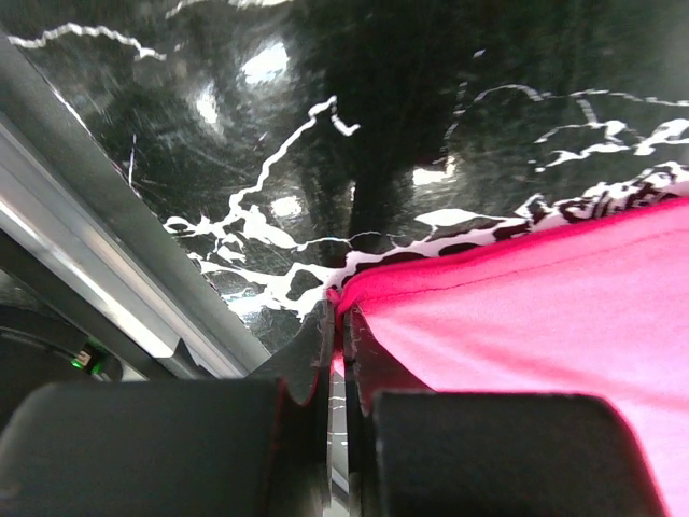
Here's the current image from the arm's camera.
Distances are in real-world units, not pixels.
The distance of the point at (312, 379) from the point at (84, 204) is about 11.1cm.
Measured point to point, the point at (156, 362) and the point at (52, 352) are 4.8cm apart.
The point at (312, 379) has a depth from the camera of 8.3cm.
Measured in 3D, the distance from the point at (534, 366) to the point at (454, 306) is 5.2cm.
